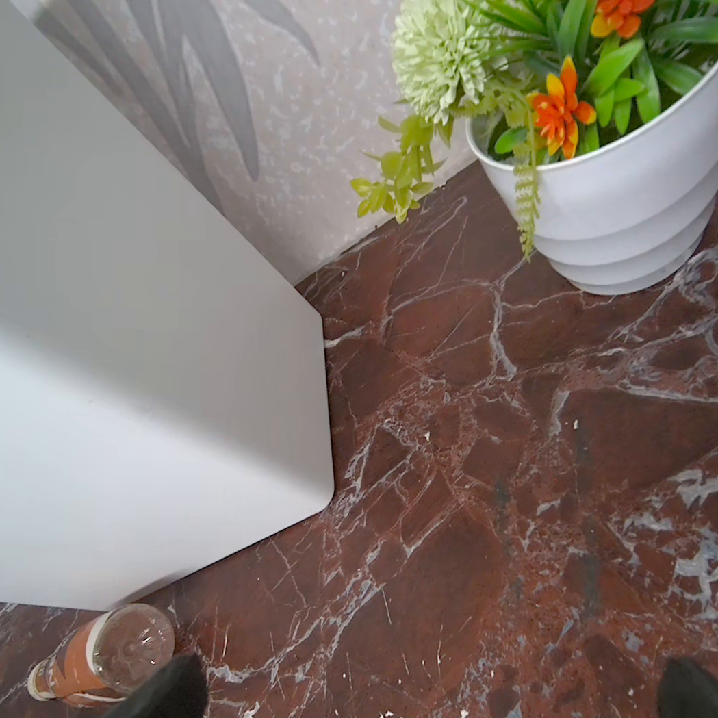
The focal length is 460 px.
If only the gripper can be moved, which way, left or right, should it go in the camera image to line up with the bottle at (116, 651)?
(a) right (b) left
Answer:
b
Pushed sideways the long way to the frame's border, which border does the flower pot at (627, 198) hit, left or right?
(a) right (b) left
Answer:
b
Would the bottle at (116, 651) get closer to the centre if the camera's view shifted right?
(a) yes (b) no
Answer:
b
